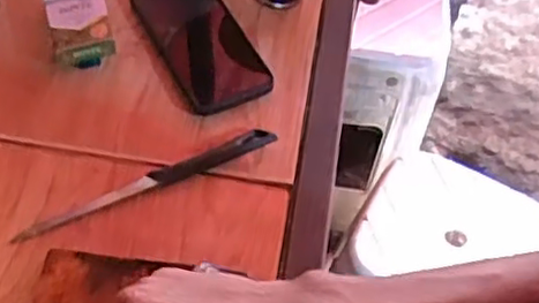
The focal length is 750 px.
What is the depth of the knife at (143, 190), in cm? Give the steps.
Opposite edges: (12, 238), (275, 133)
Physical size across the line of sight ≈ 24.5 cm
Apparent size = √((275 − 12)² + (238 − 133)²) = 283 px
Depth = focal length × physical size / apparent size = 750 × 24.5 / 283 = 64.9 cm
